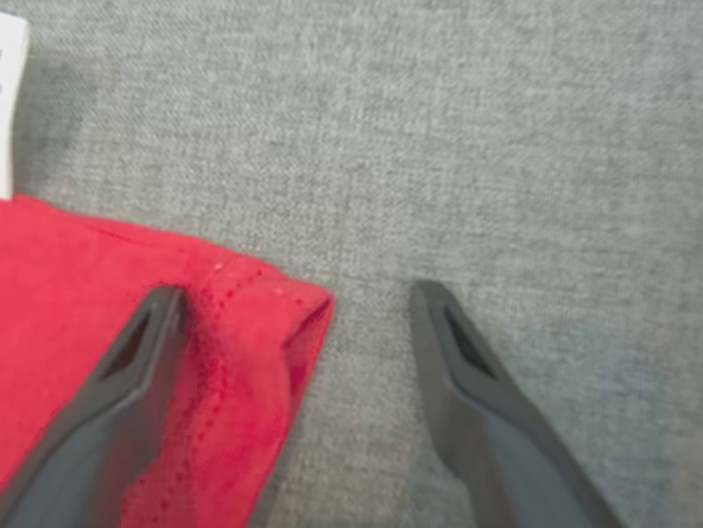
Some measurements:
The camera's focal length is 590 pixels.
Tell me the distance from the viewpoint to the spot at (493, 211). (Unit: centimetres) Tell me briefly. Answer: Relative to the camera, the spot at (493, 211) sits at a depth of 9.7 cm.
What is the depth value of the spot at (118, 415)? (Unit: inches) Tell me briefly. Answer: The camera sees the spot at (118, 415) at a depth of 2.7 in.
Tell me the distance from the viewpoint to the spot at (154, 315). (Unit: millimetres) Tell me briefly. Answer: From the viewpoint of this photo, the spot at (154, 315) is 87 mm away.
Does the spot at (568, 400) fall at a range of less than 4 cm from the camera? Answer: no
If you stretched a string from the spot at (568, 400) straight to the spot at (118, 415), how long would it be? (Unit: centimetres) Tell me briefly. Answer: As the crow flies, the spot at (568, 400) to the spot at (118, 415) is 6.5 cm.
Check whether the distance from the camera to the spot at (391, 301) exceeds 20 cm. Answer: no
